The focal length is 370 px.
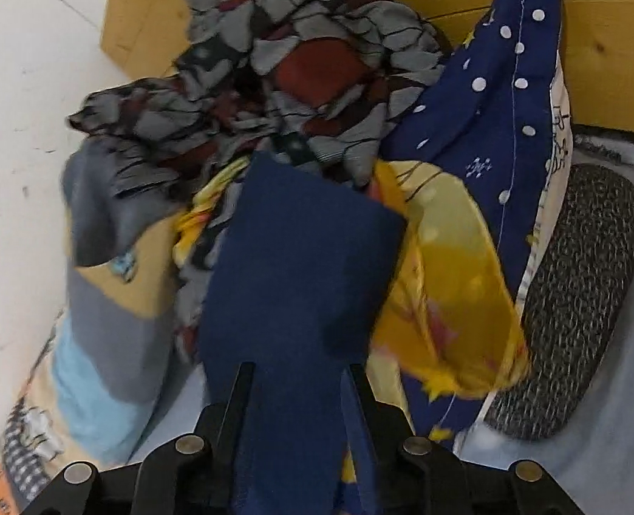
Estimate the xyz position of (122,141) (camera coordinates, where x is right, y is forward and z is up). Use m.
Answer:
(-0.176, 0.303, 0.108)

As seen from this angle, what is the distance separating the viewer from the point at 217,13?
0.246m

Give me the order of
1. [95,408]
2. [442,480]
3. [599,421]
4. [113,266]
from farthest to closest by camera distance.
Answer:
[95,408]
[113,266]
[599,421]
[442,480]

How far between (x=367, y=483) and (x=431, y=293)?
5.05 inches

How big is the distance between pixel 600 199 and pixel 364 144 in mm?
160

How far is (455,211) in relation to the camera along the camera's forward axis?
18.4cm

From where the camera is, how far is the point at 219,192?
0.926 ft

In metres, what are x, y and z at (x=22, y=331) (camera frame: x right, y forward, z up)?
(-0.859, 0.843, -0.206)

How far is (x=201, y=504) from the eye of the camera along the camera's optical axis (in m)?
0.058

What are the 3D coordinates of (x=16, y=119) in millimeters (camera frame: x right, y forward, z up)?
(-795, 726, 388)

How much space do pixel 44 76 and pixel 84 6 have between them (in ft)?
0.772

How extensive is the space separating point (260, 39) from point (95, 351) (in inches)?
14.73

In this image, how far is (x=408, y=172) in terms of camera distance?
20.6 centimetres

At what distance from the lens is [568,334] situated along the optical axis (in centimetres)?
18.0

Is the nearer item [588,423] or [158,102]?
[588,423]

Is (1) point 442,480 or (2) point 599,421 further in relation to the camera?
(2) point 599,421

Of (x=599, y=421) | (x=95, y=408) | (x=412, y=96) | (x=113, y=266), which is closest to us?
(x=599, y=421)

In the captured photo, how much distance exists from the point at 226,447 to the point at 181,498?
0.018 metres

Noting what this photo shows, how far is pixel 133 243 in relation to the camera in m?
0.314

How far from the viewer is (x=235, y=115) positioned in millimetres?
287

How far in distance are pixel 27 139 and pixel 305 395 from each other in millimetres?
1029

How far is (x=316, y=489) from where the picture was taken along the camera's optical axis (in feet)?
0.637
